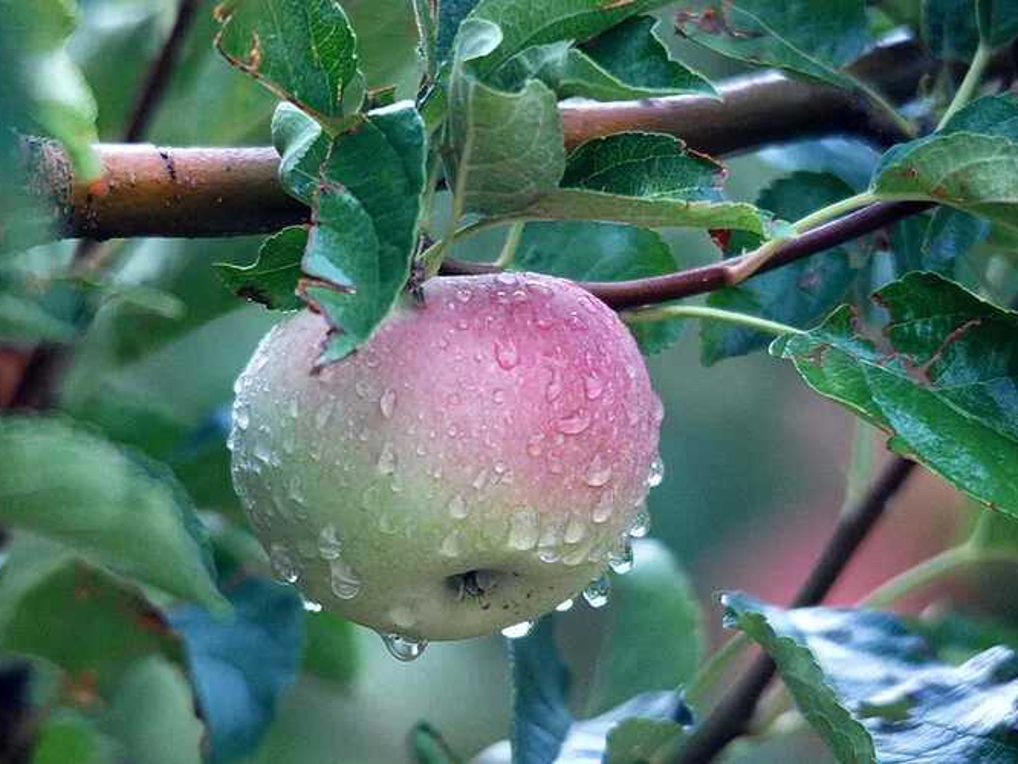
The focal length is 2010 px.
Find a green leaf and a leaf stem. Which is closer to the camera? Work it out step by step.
Green leaf: at (84, 498), depth ≈ 33.8 cm
Leaf stem: at (708, 317), depth ≈ 38.8 cm
Comparison: 33.8 < 38.8
Closer to the camera: green leaf
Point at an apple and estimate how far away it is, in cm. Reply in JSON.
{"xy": [450, 457], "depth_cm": 33.8}
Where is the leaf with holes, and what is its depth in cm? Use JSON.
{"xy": [366, 225], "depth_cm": 31.8}
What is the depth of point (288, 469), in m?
0.346
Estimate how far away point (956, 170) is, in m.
0.367
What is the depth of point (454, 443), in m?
0.339
